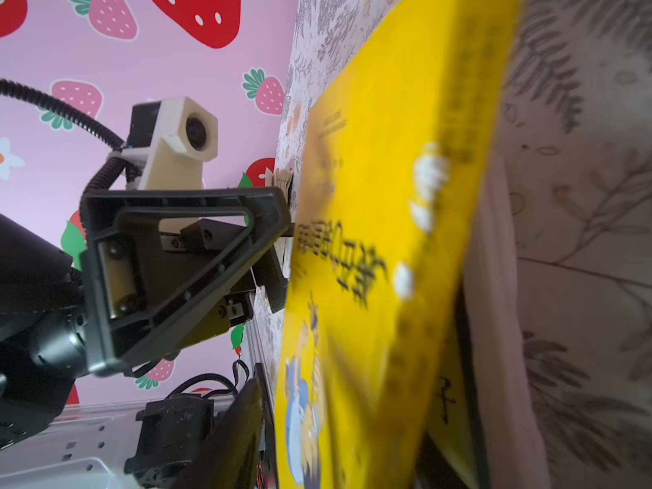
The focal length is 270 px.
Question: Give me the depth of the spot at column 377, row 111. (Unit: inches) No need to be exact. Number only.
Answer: 3

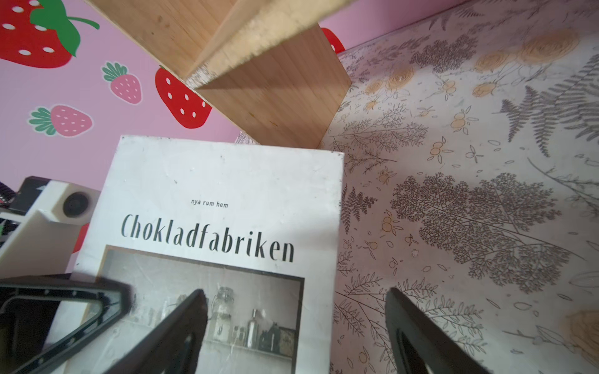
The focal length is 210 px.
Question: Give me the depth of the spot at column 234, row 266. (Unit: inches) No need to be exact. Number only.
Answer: 5

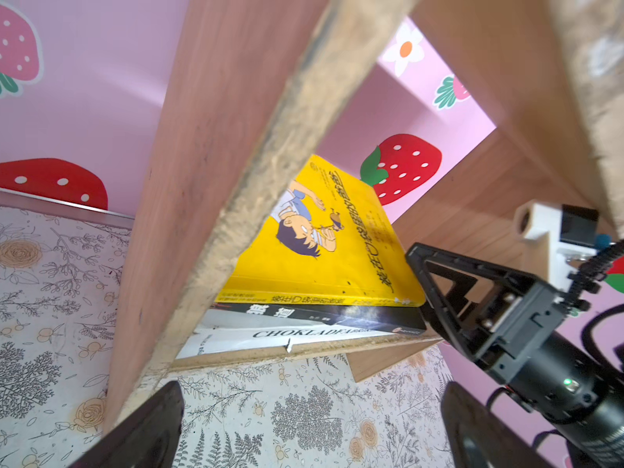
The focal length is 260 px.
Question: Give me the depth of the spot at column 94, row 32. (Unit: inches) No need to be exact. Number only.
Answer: 11

